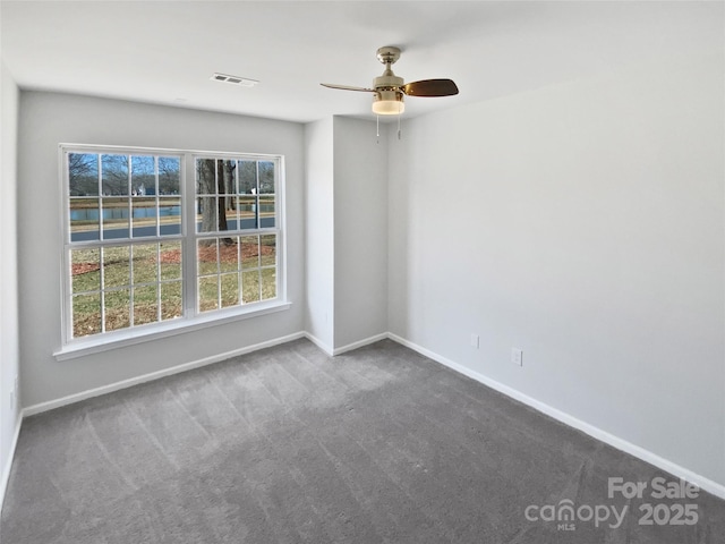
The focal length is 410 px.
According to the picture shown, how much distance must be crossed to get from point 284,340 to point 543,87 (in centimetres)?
344

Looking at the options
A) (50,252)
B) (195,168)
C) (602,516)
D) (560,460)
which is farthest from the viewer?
(195,168)

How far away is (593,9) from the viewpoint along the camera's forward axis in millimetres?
1733

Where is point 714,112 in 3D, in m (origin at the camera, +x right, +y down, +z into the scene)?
(1.90, -0.86, 2.19)

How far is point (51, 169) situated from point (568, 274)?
12.8 ft

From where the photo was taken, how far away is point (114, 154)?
3420 mm

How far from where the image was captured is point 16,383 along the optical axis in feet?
9.47

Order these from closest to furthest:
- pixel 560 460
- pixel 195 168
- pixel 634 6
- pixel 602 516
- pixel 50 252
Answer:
pixel 634 6 → pixel 602 516 → pixel 560 460 → pixel 50 252 → pixel 195 168

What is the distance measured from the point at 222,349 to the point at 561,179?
342cm

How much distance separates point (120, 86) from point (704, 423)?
14.2 ft

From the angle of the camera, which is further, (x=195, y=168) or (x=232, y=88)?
(x=195, y=168)

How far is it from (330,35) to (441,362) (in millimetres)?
3068

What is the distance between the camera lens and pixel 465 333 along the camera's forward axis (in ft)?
12.5

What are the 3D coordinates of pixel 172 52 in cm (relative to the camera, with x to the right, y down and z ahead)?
(-104, -120, 223)

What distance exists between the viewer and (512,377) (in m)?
3.40

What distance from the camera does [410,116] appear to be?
3973 millimetres

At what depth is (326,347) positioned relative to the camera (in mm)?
4363

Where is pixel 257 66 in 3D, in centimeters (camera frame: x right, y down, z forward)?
(-63, -125, 246)

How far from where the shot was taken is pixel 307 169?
4.42m

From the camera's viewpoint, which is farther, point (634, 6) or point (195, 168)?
point (195, 168)

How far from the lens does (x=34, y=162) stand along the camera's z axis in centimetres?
298

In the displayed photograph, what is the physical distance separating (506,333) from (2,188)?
365cm

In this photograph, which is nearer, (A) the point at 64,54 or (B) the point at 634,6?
(B) the point at 634,6
